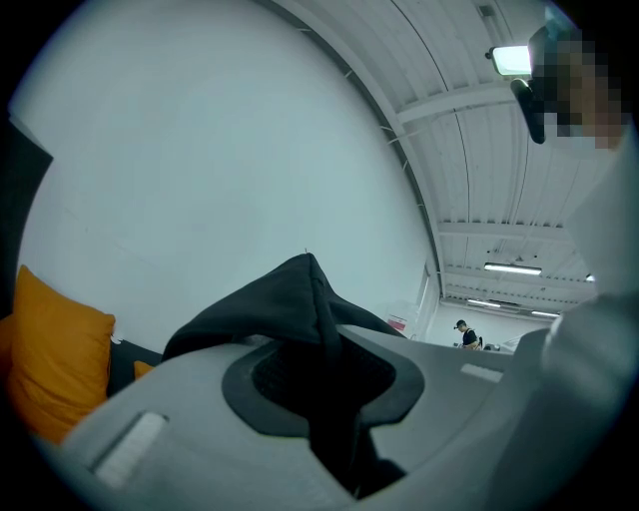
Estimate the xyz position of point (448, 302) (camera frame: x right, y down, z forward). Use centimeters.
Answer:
(451.7, 176.1, 415.5)

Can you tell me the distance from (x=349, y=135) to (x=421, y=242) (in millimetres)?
1961

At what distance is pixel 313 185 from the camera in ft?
2.41

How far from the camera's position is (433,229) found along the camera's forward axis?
82.67 inches

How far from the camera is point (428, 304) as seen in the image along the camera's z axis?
358.0 cm

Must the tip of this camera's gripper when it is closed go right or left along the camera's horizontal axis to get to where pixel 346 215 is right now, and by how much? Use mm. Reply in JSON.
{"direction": "right", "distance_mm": 166}

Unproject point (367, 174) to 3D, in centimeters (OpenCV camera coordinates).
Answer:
(37.2, -59.8, 104.4)

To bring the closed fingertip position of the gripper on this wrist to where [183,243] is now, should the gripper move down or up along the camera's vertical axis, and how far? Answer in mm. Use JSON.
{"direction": "up", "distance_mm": 85}

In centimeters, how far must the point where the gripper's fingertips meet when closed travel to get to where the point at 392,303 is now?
150.6

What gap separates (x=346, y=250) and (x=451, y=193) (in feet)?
6.18

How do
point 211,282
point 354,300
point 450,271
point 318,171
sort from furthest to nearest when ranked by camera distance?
point 450,271 → point 354,300 → point 318,171 → point 211,282

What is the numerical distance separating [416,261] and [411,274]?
25.4cm

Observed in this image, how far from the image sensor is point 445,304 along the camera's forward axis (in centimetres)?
421.3

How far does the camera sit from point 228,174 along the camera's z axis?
47.5 cm

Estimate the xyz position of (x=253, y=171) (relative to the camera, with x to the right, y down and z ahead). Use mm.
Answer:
(-264, -328, 536)

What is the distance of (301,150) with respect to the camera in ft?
2.19

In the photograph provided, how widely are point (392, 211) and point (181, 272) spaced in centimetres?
157.3

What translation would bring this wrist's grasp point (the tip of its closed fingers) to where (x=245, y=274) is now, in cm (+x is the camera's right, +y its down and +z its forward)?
(-29.5, 3.4, 44.0)

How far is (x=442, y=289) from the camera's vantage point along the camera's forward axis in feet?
13.32

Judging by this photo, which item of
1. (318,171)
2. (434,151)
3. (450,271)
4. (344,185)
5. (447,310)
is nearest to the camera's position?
(318,171)

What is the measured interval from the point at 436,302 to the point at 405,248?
4.20 metres

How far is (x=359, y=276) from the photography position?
1.05 metres

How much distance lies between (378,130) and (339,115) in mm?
594

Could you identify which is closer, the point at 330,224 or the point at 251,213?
the point at 251,213

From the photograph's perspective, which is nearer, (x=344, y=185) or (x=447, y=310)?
(x=344, y=185)

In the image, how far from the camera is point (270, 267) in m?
0.62

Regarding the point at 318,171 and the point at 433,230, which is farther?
the point at 433,230
